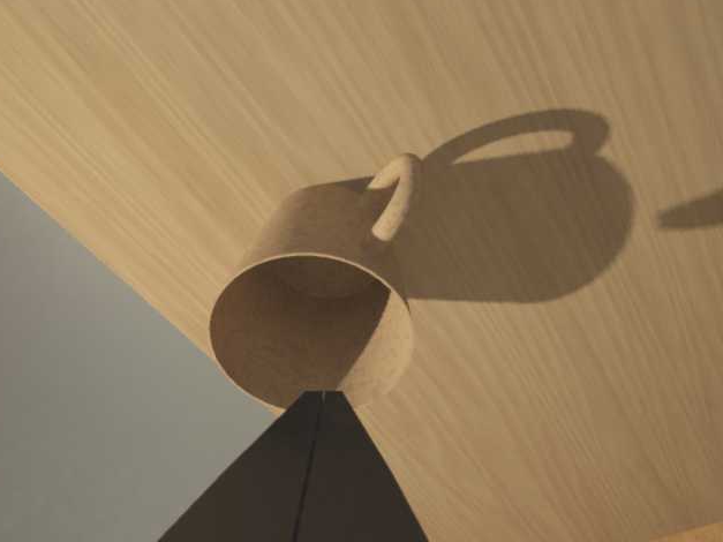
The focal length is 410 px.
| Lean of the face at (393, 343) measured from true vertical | 3° |
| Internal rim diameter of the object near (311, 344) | 3 inches |
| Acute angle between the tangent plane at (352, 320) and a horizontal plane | 86° |
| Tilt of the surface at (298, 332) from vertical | 3° |
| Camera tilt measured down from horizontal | 60° |
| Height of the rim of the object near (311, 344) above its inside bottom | 4 inches |
